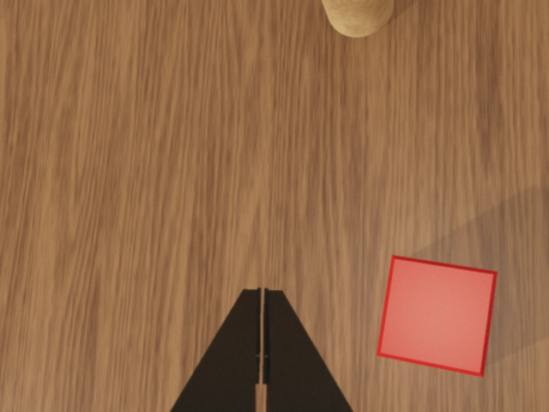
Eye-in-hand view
Operator: How much distance separates the camera from the block near (437,315)? [cm] Don't use digits.
Robot: Twenty-four centimetres.
Operator: Quick one: depth of the point at (360,320)? [cm] Don't use digits.
Robot: Twenty-eight centimetres.
Operator: Is the point at (120,293) out past 70 centimetres from the camera? Write 1 for yes and 0 for no.
Robot: 0
Operator: What distance is the point at (503,370) from the camera at? [cm] Don't use digits.
Robot: Twenty-six centimetres.
Operator: The point at (434,403) and the point at (31,20): which is further from the camera?
Robot: The point at (31,20).
